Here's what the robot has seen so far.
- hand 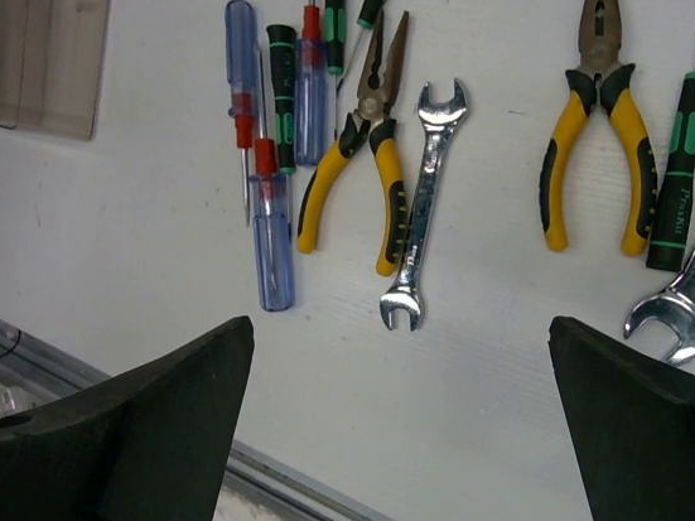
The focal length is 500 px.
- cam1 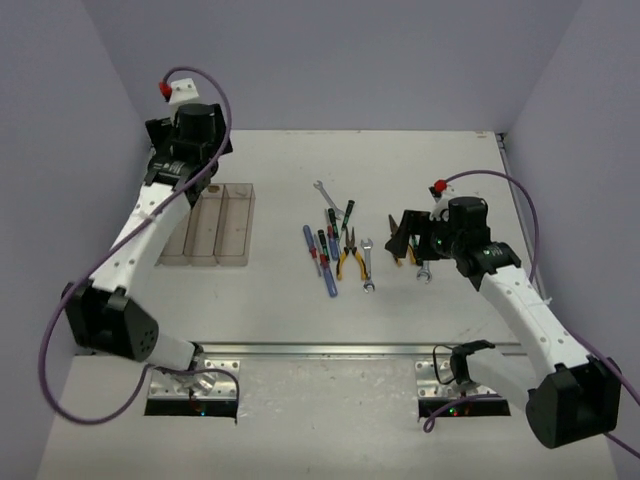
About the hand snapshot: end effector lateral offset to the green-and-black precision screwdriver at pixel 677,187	right 13.5 centimetres
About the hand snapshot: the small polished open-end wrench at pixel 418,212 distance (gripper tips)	16.3 centimetres
